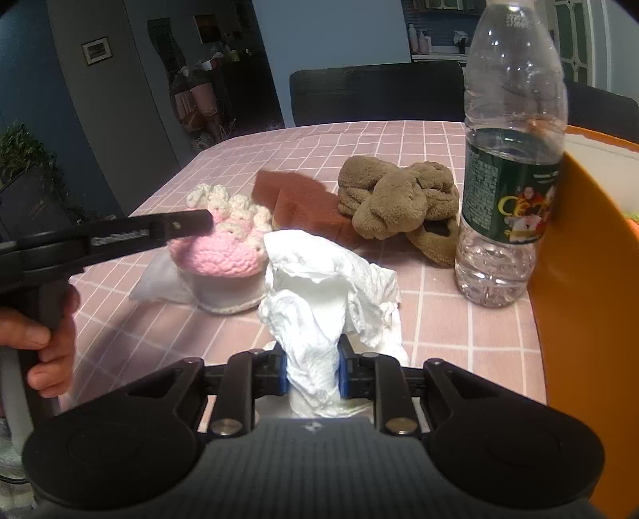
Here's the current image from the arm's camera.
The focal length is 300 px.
the crumpled white tissue depth estimate	148 millimetres
more remote of the spot at pixel column 334, row 233 and the spot at pixel column 286, row 119	The spot at pixel column 286, row 119
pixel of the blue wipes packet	Not in the image
the spot at pixel column 101, row 353 distance from viewpoint	235 millimetres
depth reading for the brown plush toy	202 millimetres
